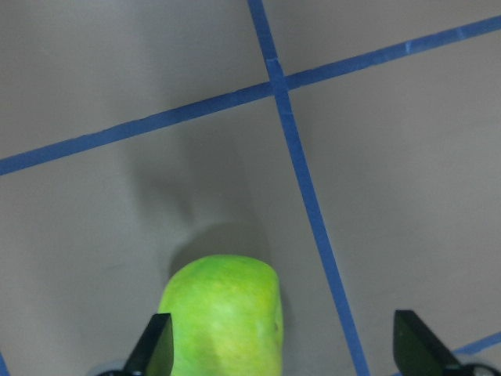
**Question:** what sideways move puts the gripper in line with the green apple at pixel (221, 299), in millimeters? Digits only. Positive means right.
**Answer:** -29

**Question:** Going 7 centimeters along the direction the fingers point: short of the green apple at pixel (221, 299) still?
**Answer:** no

